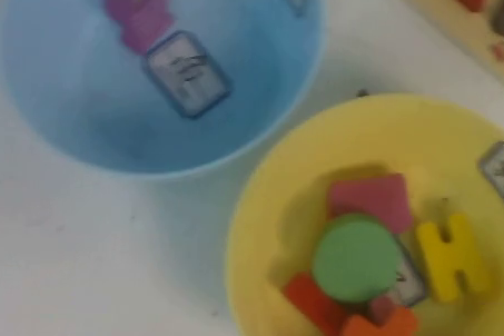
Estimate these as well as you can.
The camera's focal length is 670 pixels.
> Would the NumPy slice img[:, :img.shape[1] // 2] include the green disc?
no
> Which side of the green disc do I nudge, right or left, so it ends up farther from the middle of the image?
left
